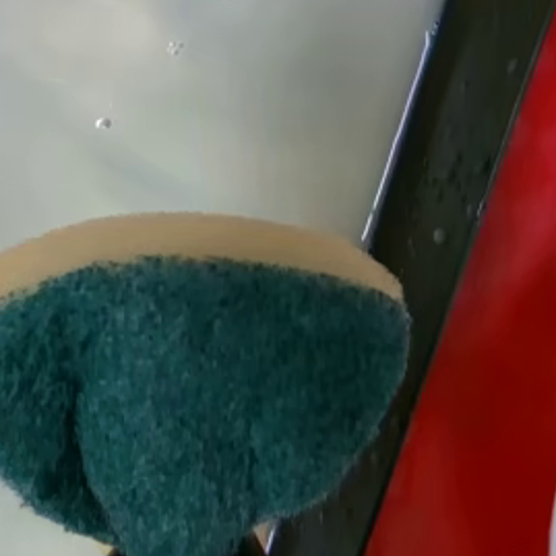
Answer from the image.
Query: Please work out how wide the dark green sponge at (164, 389) is. Report lengths in inches. Number only.
Result: 1.6
Query: Where along the depth axis is the dark green sponge at (164, 389), counting from the camera (inches)? Number only.
Result: 2.9
